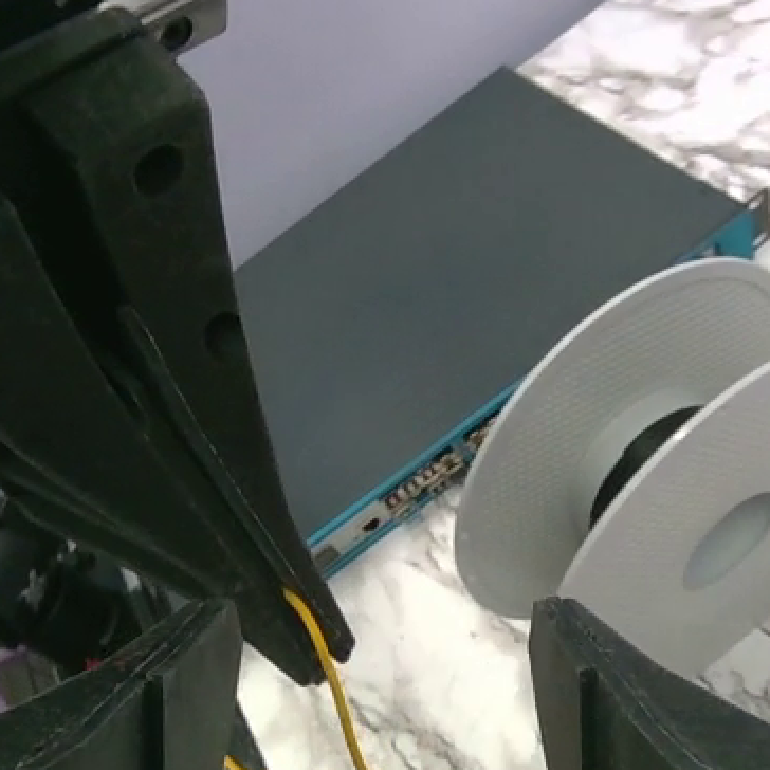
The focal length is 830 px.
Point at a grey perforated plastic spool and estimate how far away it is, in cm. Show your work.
Pixel: (682, 333)
Opposite edges: (459, 571), (751, 262)
Size in pixels = √((751 − 459)² + (571 − 262)²) = 425 px
True size ≈ 17.9 cm
Depth = focal length × true size ÷ size in pixels = 830 × 17.9 ÷ 425 = 35.0 cm
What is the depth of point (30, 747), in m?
0.080
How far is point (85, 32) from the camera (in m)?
0.110
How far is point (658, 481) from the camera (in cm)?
28.4
